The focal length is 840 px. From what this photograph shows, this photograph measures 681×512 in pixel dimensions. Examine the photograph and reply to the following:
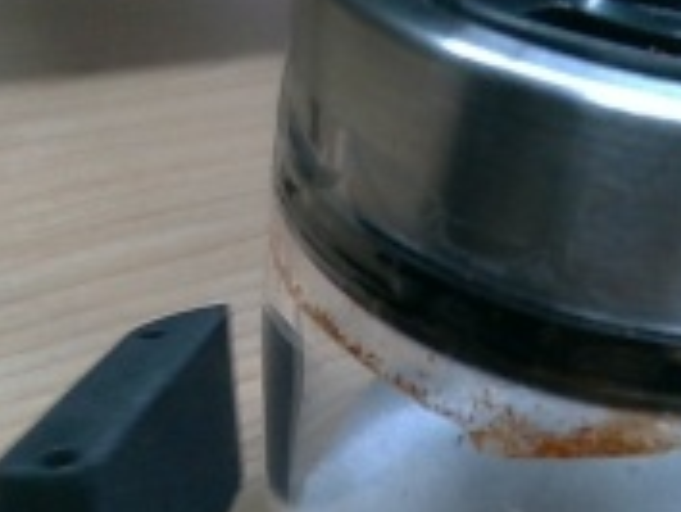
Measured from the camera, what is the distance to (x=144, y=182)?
0.23 meters

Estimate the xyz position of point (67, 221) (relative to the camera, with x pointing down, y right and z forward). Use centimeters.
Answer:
(-0.8, -6.5, 21.1)

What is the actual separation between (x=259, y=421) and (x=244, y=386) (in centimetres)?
1.0

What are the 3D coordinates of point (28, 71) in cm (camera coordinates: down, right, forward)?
(-5.7, -9.6, 27.5)

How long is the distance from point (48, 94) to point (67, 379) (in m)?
0.12

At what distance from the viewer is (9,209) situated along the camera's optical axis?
0.699ft

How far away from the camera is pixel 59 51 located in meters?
0.29

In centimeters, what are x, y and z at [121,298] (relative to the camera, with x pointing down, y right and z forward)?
(1.0, -4.7, 18.9)

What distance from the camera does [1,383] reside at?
0.544ft

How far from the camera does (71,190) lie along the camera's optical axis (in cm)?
22.2

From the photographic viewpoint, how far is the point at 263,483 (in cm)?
14.3

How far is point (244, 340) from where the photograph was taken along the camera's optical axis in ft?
0.59

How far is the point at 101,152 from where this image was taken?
0.24m

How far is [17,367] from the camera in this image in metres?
0.17
